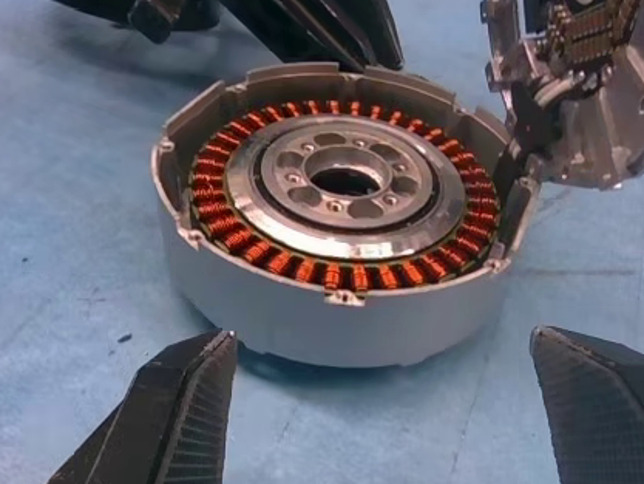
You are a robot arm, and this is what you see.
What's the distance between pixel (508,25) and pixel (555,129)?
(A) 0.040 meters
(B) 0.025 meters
(A)
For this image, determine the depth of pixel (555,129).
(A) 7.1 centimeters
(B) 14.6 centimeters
(B)
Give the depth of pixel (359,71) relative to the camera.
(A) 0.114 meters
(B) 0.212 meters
(B)
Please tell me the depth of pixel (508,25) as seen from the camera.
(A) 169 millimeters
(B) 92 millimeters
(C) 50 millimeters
(A)
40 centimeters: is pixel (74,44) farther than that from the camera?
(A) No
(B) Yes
(A)
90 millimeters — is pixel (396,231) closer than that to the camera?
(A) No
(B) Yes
(A)
